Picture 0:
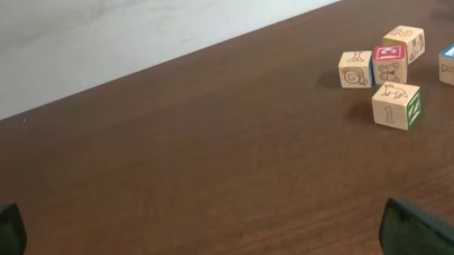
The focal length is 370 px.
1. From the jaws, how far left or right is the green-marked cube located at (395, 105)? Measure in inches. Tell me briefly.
Just about 6.5 inches right.
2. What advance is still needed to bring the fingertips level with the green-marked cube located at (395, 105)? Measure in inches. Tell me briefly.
8.1 inches along the approach axis.
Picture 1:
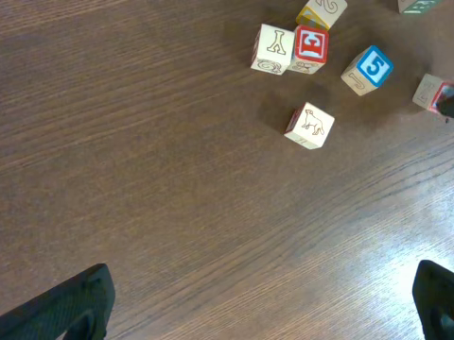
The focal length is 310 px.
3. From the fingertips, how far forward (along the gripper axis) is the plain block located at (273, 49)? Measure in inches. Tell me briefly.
8.3 inches.
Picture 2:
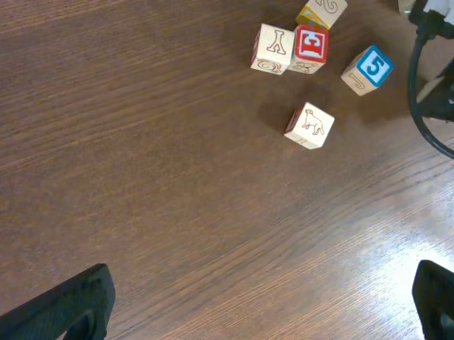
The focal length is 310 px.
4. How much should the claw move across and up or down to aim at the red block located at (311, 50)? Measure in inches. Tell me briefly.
Go 1.6 inches right and 1.9 inches up.
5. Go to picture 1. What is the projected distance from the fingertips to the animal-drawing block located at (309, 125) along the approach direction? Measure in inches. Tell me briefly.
7.4 inches along the approach axis.
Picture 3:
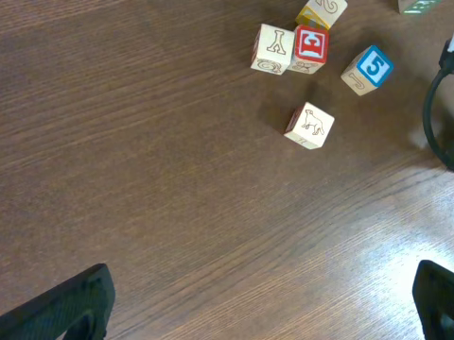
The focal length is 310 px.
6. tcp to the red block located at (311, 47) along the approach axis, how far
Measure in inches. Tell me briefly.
It's 8.7 inches.
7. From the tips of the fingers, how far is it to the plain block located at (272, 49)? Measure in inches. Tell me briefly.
8.5 inches away.
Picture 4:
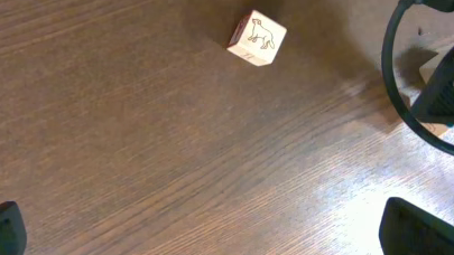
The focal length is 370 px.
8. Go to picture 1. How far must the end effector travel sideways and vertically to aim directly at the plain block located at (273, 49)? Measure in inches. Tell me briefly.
That's 0.3 inches right and 2.0 inches up.
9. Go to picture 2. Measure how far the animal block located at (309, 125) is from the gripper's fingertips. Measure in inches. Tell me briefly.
Roughly 7.6 inches.
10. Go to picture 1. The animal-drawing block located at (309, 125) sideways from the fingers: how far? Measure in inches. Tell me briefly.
Something like 1.5 inches right.
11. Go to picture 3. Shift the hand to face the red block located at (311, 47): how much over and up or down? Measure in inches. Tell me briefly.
That's 1.6 inches right and 2.0 inches up.
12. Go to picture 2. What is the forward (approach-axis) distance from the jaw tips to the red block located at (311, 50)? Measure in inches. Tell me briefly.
About 8.6 inches, forward only.
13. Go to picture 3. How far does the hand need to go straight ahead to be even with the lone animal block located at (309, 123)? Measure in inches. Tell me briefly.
The lone animal block located at (309, 123) is 7.4 inches ahead.
